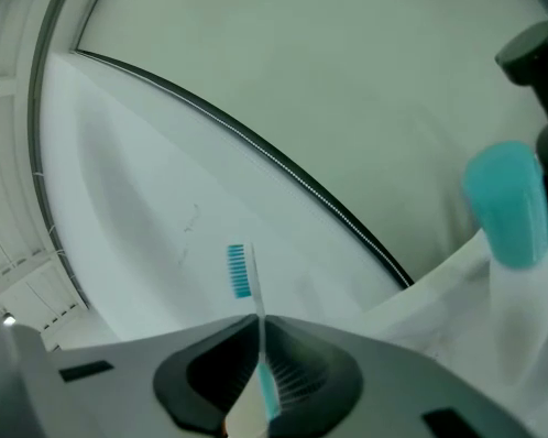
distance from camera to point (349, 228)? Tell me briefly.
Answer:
29.7 cm.
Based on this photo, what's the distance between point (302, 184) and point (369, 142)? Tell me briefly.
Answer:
My estimate is 13.3 cm.
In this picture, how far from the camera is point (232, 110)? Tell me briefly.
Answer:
That's 29.0 cm.
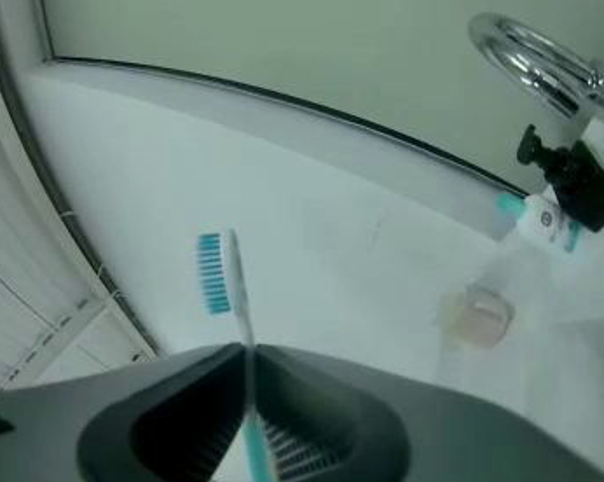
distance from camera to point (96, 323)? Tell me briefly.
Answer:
217.7 cm.
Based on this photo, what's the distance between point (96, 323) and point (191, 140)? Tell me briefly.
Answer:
My estimate is 269.6 cm.
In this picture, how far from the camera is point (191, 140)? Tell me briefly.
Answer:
That's 52.8 cm.
